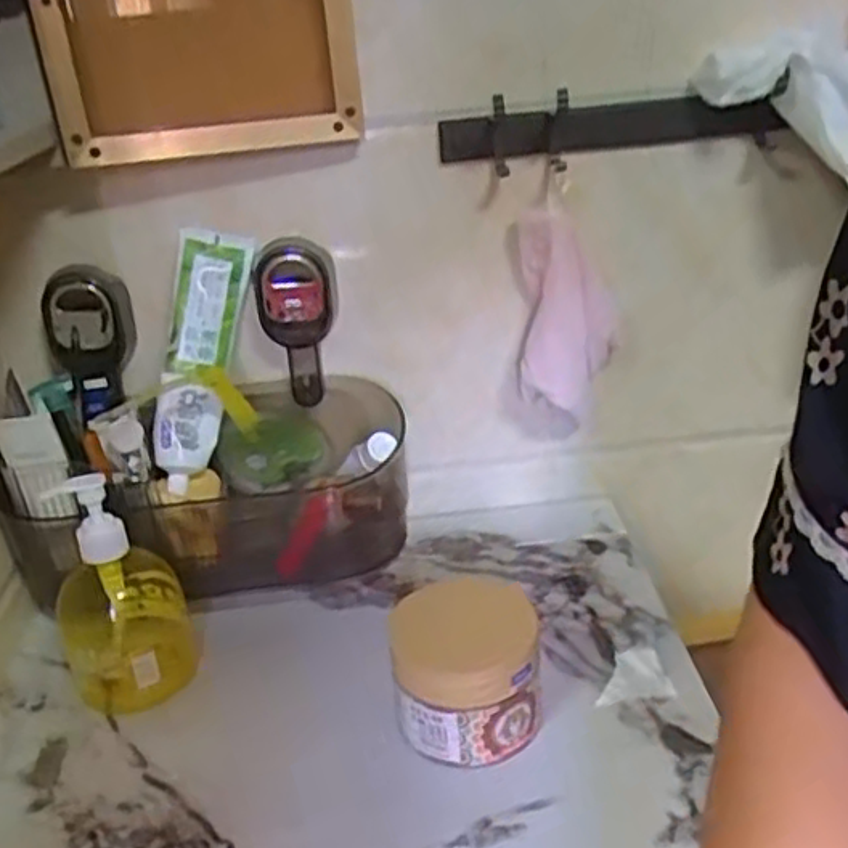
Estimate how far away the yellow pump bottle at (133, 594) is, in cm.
61.9
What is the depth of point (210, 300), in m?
0.688
